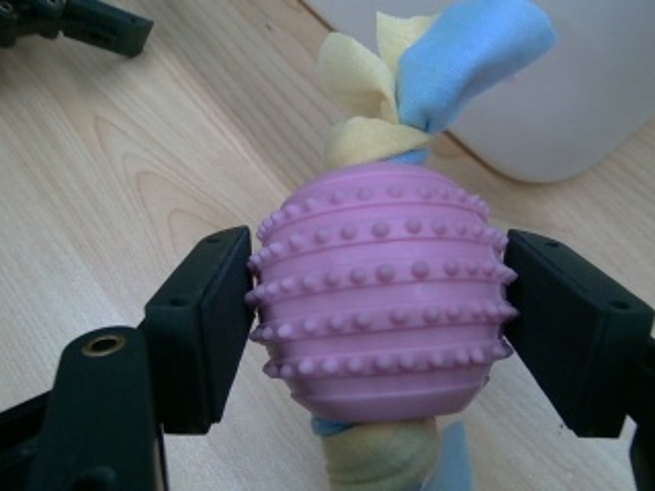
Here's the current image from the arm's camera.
<question>Camera distance of the white bin at (x=592, y=86)?</question>
<answer>16.5 centimeters or so.</answer>
<question>What's the camera depth reading for point (x=314, y=160)?</question>
<answer>I'd estimate 22.1 centimeters.</answer>
<question>Distance of the pink studded ball at (x=379, y=301) from the lens?</question>
<answer>Roughly 7.6 centimeters from the viewpoint.</answer>
<question>depth from camera for point (x=322, y=307)</question>
<answer>The depth is 7.9 centimeters.</answer>
